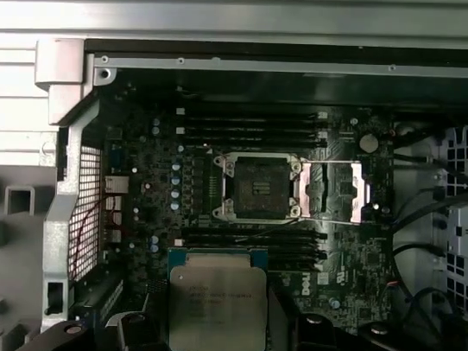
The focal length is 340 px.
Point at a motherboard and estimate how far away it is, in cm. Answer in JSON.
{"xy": [289, 181], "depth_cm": 36.4}
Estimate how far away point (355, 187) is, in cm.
32.4
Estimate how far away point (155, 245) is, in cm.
35.7
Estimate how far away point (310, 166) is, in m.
0.354
